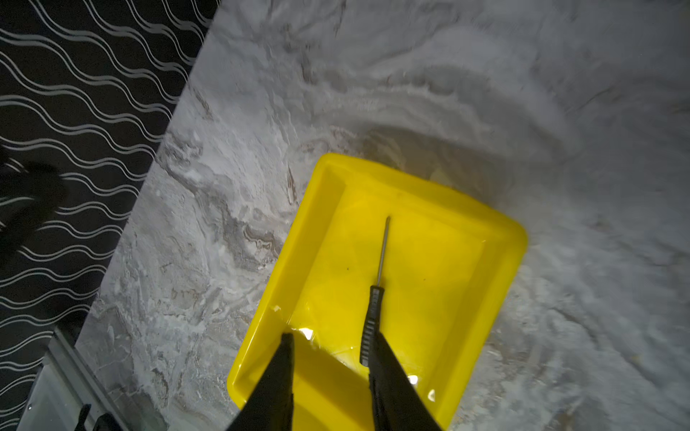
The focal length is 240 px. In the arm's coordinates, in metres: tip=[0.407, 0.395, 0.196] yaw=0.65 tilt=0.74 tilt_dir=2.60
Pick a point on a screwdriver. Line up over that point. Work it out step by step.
Screwdriver: pixel (372, 320)
Going straight down, the gripper lands at: (391, 298)
Gap right in the image ≈ -0.019 m
Gap up in the image ≈ -0.020 m
Image right, in the arm's axes = (cos(yaw), sin(yaw)) = (cos(0.65), sin(0.65)) = (0.796, 0.605)
Image up, in the arm's axes = (-sin(yaw), cos(yaw)) = (-0.605, 0.796)
Move = gap right × image right + gap up × image up = -0.019 × (0.796, 0.605) + (-0.020) × (-0.605, 0.796) = (-0.003, -0.027) m
Target = tip + move = (0.407, 0.395) + (-0.003, -0.027) = (0.404, 0.368) m
Length of the move = √((-0.003)² + (-0.027)²) = 0.027 m
Already lined up (within 0.02 m)? 0.027 ≥ 0.02, so no
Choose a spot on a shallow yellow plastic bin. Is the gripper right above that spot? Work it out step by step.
Shallow yellow plastic bin: pixel (456, 247)
Going straight down, the gripper lands at: (391, 298)
Gap right in the image ≈ 0.069 m
Gap up in the image ≈ 0.052 m
Image right, in the arm's axes = (cos(yaw), sin(yaw)) = (cos(0.65), sin(0.65)) = (0.796, 0.605)
Image up, in the arm's axes = (-sin(yaw), cos(yaw)) = (-0.605, 0.796)
Move = gap right × image right + gap up × image up = 0.069 × (0.796, 0.605) + 0.052 × (-0.605, 0.796) = (0.023, 0.083) m
Target = tip + move = (0.407, 0.395) + (0.023, 0.083) = (0.430, 0.478) m
Length of the move = √(0.023² + 0.083²) = 0.086 m
Lined up (within 0.02 m)? 0.086 ≥ 0.02, so no
